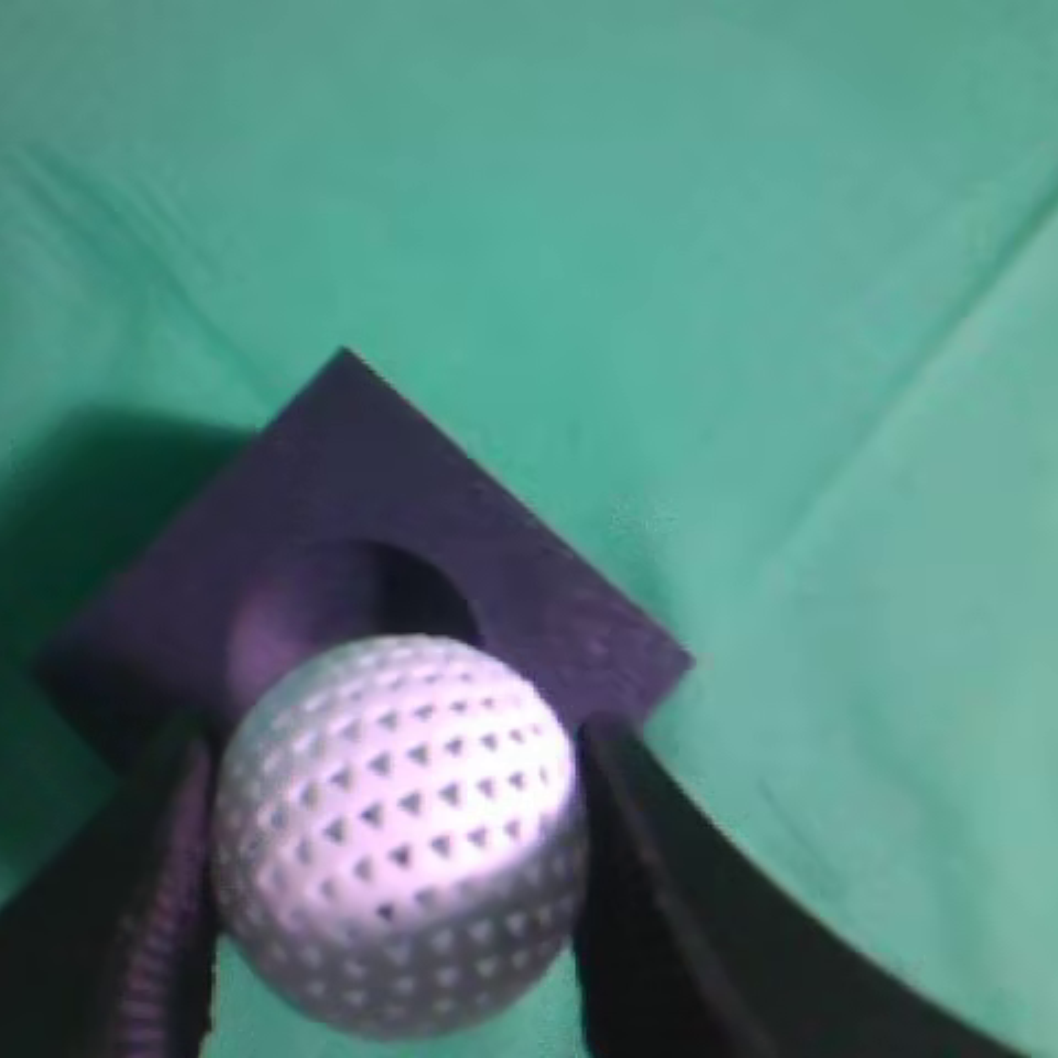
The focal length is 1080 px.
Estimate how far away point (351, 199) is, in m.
0.297
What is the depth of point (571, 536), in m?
0.272
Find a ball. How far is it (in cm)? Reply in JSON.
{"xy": [397, 827], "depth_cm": 9.7}
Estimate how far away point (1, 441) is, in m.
0.286
